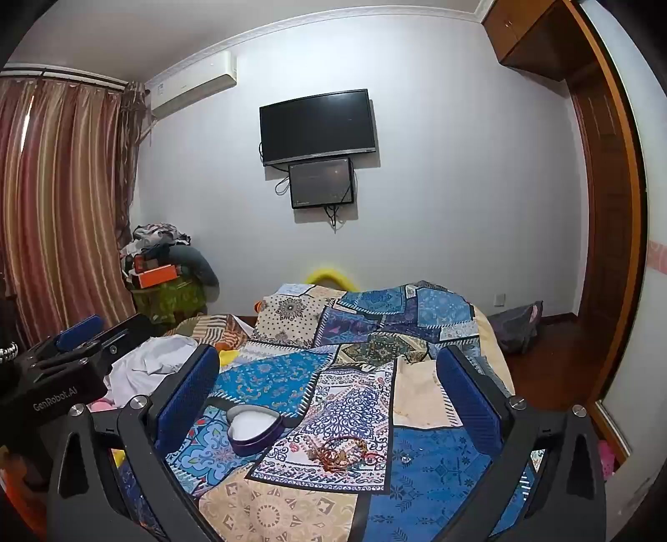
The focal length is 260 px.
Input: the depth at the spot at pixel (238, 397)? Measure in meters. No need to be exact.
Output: ~0.46 m
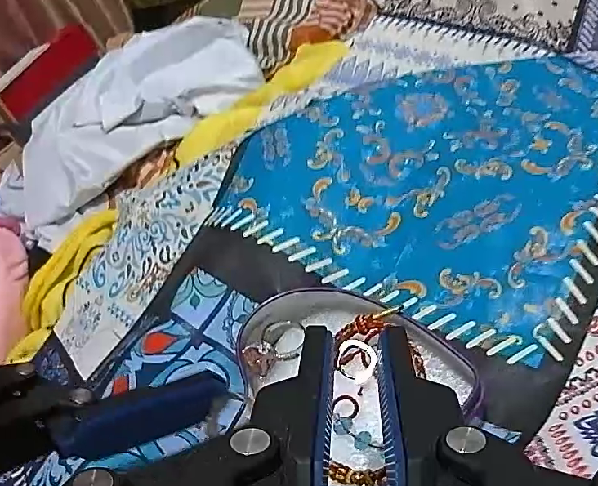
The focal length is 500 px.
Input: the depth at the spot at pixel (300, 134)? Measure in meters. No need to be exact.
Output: ~0.30 m
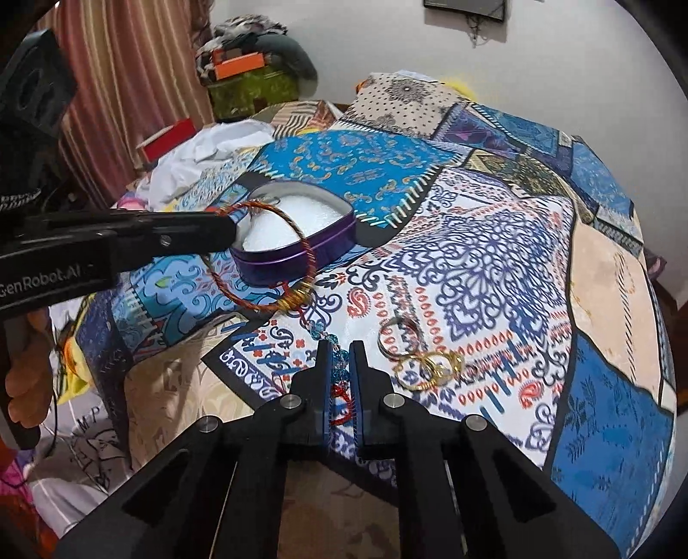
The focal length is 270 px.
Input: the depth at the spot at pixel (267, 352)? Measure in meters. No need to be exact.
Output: ~0.12 m
